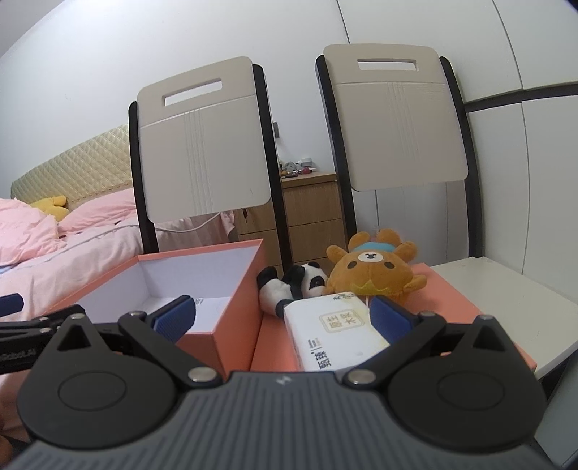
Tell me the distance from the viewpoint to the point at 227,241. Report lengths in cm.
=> About 117.6 cm.
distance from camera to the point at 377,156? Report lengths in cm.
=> About 50.6 cm.
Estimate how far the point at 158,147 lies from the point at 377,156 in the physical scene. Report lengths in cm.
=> approx 47.6 cm
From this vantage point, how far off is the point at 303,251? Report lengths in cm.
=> About 103.0 cm from the camera.
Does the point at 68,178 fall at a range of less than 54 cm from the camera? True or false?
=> false
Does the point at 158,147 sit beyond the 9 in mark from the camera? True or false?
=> true
